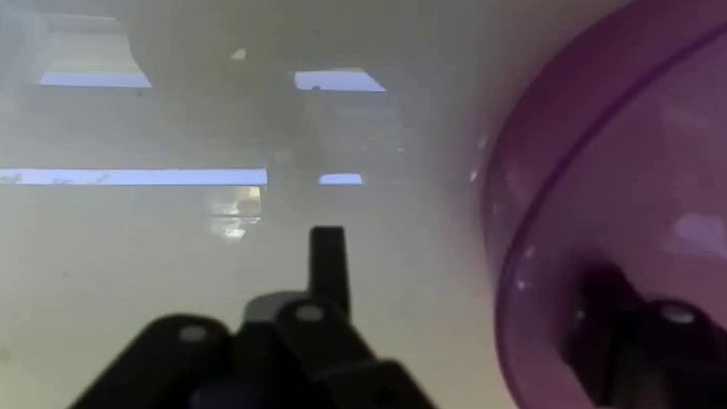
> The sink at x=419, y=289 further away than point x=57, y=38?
Yes
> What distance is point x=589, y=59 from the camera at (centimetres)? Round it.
15 centimetres
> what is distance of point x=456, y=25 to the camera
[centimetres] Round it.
16 centimetres
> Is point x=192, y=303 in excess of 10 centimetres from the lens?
Yes
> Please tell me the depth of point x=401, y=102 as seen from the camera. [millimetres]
172 millimetres
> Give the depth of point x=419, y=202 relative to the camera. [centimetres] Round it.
19 centimetres
